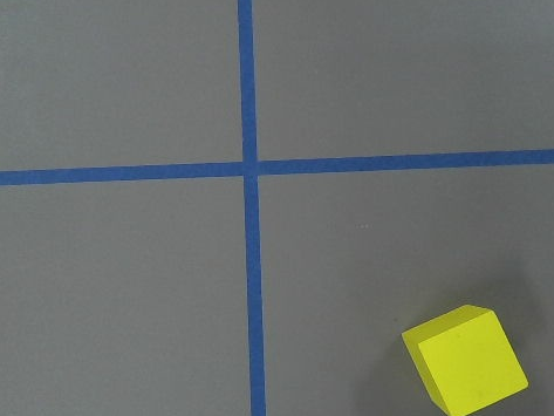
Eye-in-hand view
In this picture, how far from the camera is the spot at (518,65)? 15.0 in
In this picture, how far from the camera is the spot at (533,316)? 14.3 in
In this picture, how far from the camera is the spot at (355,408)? 14.2 in
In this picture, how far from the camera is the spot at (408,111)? 15.0 in
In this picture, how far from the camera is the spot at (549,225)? 14.6 in
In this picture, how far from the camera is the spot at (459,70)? 15.0 in
